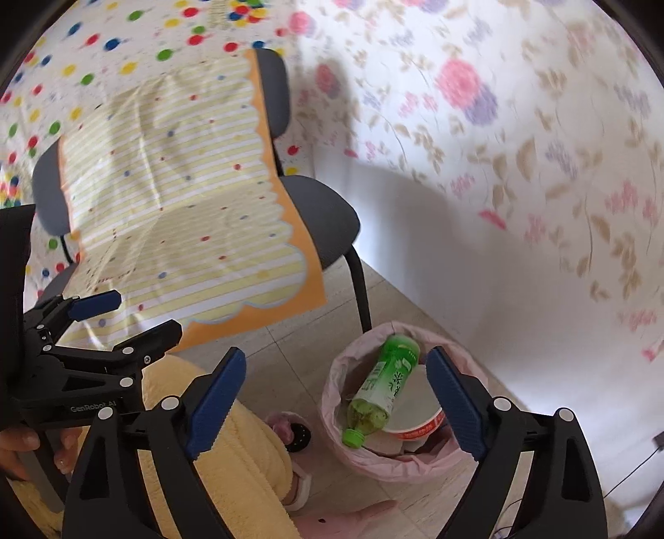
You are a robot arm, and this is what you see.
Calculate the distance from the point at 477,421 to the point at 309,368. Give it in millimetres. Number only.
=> 693
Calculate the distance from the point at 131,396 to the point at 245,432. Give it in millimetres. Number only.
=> 278
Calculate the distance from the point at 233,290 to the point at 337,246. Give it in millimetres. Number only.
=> 152
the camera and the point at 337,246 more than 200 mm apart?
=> yes
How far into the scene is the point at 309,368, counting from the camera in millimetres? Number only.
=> 715
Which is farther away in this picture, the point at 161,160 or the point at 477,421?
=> point at 161,160
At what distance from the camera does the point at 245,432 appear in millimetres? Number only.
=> 302
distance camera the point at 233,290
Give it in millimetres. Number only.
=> 305
